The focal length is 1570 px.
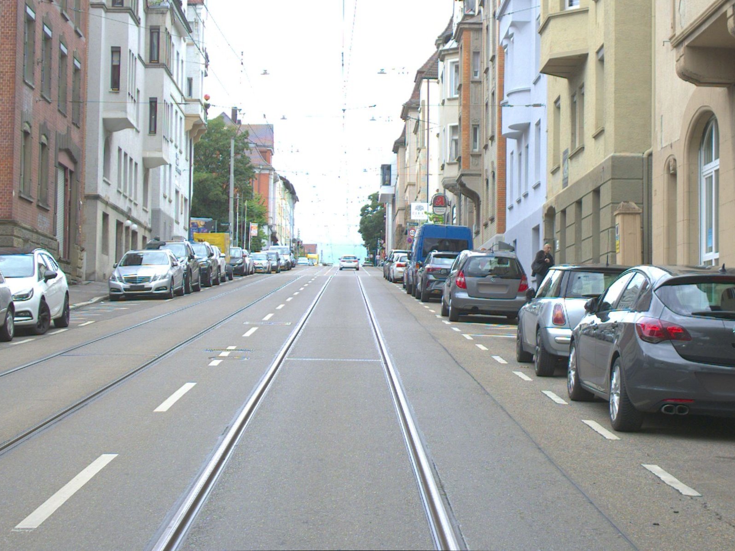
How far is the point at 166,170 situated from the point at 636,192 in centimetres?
4663

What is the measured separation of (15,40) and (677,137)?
71.2 ft

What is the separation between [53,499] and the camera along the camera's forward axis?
9.60m

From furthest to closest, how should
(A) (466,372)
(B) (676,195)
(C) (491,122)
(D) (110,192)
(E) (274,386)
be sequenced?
(C) (491,122) → (D) (110,192) → (B) (676,195) → (A) (466,372) → (E) (274,386)

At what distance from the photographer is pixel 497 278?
34.1 m

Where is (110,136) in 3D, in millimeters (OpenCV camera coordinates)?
(-9580, -5144, 58493)

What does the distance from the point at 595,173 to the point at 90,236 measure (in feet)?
69.5

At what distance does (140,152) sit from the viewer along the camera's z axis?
66043 mm

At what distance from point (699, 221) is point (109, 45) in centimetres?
3598

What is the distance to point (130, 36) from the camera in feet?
195

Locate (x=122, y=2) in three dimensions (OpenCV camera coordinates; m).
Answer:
(-9.27, -10.28, 59.53)

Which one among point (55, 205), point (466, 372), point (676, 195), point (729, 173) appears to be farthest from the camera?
point (55, 205)

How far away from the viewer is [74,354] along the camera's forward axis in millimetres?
21728

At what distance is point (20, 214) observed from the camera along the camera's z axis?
43.3 meters

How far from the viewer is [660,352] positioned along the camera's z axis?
12.9 meters

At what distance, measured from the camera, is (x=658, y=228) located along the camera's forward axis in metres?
34.0

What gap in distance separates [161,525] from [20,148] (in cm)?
3607

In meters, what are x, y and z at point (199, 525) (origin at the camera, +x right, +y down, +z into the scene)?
(-0.96, 1.42, 8.96)

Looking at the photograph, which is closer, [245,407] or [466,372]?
[245,407]

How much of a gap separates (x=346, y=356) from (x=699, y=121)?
27.6 ft

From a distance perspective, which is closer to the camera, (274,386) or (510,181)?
(274,386)

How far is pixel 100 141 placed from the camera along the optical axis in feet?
192

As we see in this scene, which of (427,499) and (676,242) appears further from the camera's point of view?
(676,242)
